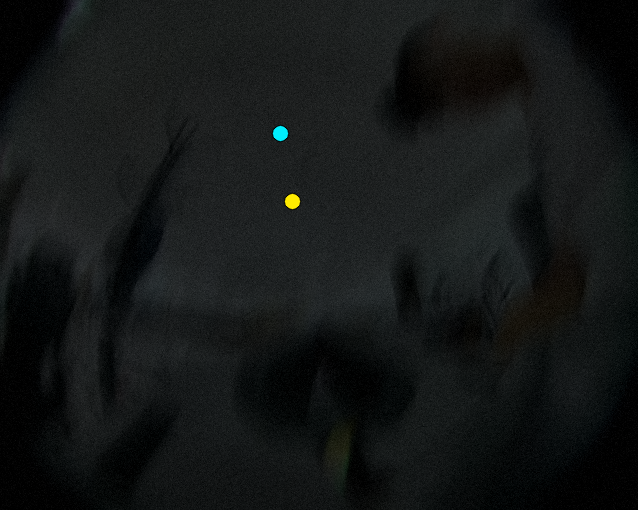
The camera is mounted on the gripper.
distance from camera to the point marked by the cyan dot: 2.1 m
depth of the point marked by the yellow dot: 3.7 m
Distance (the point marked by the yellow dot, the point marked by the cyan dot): 1.7 m
